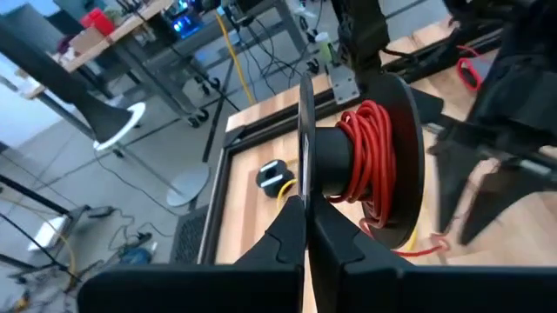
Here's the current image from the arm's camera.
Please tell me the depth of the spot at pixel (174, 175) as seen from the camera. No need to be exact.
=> 229 cm
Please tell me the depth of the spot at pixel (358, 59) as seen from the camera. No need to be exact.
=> 52 cm
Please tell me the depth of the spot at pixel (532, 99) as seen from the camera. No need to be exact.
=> 21 cm
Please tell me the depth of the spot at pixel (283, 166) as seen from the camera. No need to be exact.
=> 53 cm
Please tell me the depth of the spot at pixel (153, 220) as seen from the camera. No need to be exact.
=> 202 cm
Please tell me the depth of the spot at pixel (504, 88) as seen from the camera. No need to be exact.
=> 22 cm
